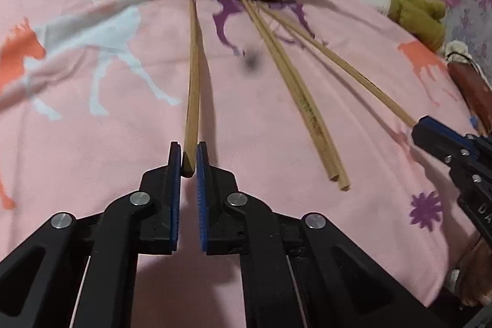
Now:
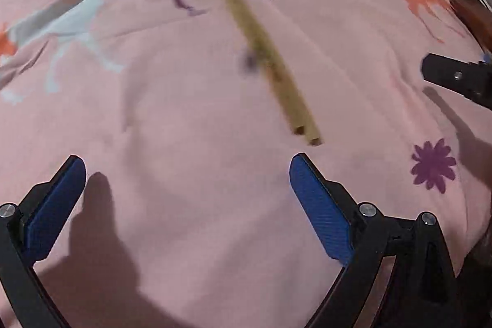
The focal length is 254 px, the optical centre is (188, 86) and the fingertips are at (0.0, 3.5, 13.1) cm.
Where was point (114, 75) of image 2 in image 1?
[167, 107]
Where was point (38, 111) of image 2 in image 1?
[82, 134]
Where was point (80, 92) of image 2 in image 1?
[131, 121]
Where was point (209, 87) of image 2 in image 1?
[260, 132]
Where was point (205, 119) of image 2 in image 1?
[259, 162]
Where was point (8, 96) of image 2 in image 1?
[42, 110]
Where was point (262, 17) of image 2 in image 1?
[300, 68]
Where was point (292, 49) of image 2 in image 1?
[324, 103]
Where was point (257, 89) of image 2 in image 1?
[300, 139]
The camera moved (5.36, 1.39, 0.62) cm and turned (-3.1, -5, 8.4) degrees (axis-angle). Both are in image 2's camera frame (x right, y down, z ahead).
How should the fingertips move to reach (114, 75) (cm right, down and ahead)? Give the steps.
Same point in image 1: (167, 107)
Lens distortion: small
With the camera's turn undone = (167, 107) rotated by (3.1, 5, -8.4) degrees = (191, 94)
Disparity in x = 191 − 114 = 77 px
Pixels from centre = 191 − 188 = 3 px
Depth = (focal length × move right − pixels from centre × move ahead) ÷ disparity = (254 × 5.36 − 3 × 0.62) ÷ 77 = (1361.44 − 1.86) ÷ 77 = 1359.58 ÷ 77 = 17.7 cm
Right of the camera = (x − centre x) × depth ÷ focal length = (114 − 188) × 17.7 ÷ 254 = -5.2 cm
Down from the camera = (y − centre y) × depth ÷ focal length = (75 − 86) × 17.7 ÷ 254 = -0.8 cm
From the fingertips = (right, down, depth) − fingertips = (-5.2, -0.8, 17.7) − (0.0, 3.5, 13.1) = (-5.2, -4.3, 4.6) cm
Between the fingers? no
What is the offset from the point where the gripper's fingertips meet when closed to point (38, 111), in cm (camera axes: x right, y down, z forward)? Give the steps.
Same point in image 1: (82, 134)
Lens distortion: too large to triangulate
Estimated depth ≈ 15.1 cm
Right of the camera ≈ -10.3 cm
Down from the camera ≈ 1.7 cm
From the fingertips = (right, down, depth) − fingertips = (-10.3, 1.7, 15.1) − (0.0, 3.5, 13.1) = (-10.3, -1.8, 2.0) cm
Between the fingers? no
